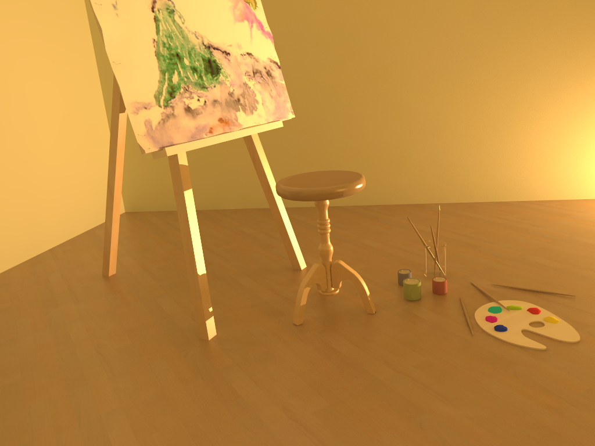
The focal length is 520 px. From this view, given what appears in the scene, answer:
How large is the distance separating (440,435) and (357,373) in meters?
0.37

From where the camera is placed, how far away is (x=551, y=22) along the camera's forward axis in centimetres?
309

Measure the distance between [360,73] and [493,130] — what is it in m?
0.95

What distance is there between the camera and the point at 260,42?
7.98 ft

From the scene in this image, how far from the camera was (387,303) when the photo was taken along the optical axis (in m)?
2.13

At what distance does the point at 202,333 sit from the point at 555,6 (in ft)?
9.09

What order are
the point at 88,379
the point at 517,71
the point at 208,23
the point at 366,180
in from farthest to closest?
the point at 366,180
the point at 517,71
the point at 208,23
the point at 88,379

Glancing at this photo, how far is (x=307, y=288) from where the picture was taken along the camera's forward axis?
6.62 feet

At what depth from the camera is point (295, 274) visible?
8.31 feet

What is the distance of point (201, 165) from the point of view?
3.91 meters

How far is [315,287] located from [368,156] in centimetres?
150

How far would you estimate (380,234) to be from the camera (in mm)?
3013

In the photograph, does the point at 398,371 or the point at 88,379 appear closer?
the point at 398,371

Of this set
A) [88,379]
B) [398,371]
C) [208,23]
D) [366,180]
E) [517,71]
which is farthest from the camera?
[366,180]

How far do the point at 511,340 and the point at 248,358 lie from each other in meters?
0.91

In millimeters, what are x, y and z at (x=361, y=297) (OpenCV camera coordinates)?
(256, 295, 2051)

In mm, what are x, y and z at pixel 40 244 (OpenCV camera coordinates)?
(-1644, 139, 3294)

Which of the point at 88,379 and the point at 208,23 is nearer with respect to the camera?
the point at 88,379

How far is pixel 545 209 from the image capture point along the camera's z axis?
3.19 metres

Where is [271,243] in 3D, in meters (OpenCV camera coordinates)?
(-0.15, 0.12, 3.06)

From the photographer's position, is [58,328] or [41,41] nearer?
[58,328]

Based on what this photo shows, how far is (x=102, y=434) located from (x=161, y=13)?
1.45m

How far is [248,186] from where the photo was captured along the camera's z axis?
3.87 m
